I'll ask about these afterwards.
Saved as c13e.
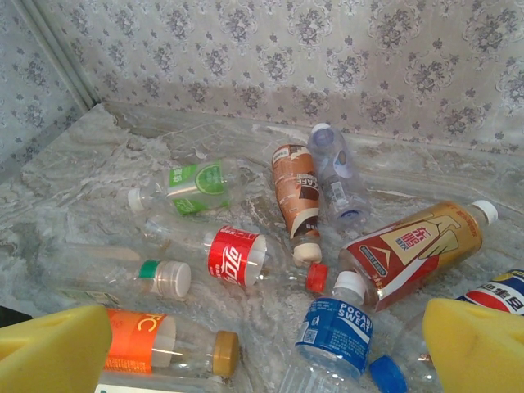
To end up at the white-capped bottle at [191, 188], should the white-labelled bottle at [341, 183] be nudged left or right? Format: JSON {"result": "left"}
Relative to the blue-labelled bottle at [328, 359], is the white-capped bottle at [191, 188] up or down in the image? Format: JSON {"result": "up"}
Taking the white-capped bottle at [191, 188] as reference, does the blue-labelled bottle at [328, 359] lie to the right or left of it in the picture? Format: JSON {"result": "right"}
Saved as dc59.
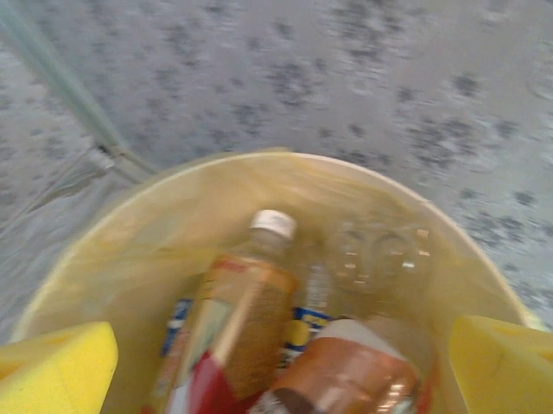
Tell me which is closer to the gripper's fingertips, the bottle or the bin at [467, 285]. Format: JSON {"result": "bottle"}
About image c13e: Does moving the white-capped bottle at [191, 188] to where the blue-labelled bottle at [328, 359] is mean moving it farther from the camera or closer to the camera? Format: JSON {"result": "closer"}
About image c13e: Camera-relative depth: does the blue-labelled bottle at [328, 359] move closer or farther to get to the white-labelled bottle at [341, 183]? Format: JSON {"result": "farther"}
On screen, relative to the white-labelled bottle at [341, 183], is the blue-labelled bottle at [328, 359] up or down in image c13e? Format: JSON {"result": "down"}
